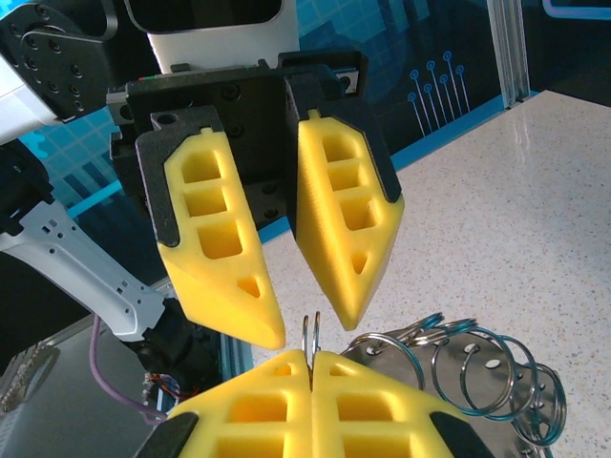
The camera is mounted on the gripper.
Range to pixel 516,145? 25.6 inches.
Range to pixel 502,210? 21.9 inches.
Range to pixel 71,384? 28.5 inches.
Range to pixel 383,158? 4.7 inches.
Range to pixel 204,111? 4.8 inches.
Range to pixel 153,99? 4.7 inches.
